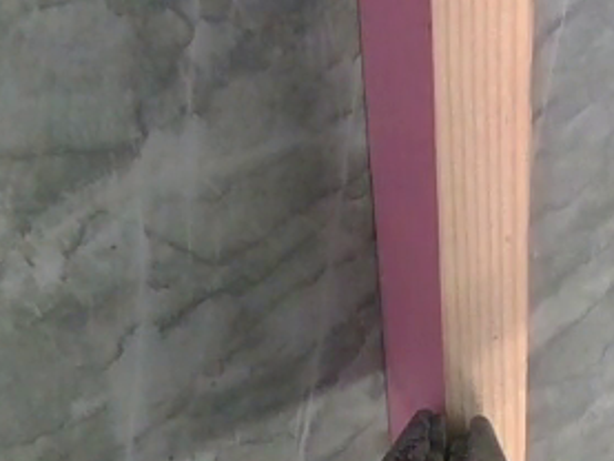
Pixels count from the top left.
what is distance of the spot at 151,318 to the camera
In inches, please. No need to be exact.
It's 5 inches away.

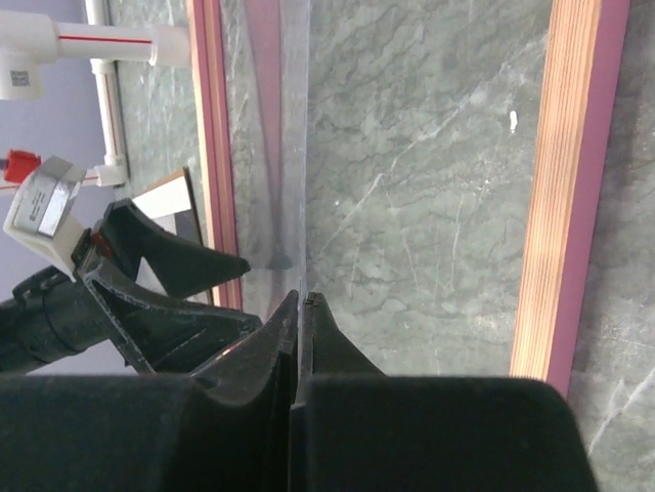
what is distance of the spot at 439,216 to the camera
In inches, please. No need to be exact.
It's 9 inches away.

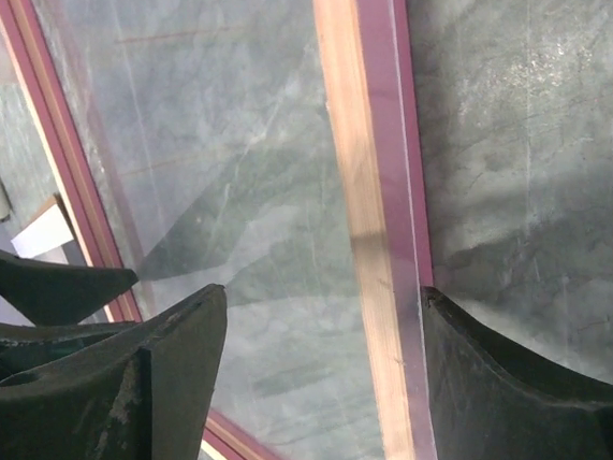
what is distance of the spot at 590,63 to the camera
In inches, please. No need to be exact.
It's 4 inches away.

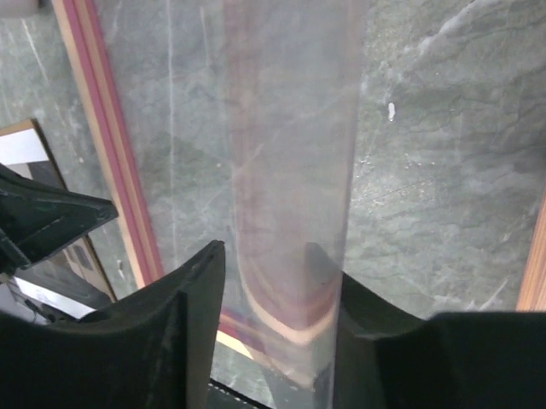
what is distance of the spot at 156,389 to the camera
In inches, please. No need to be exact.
It's 3 inches away.

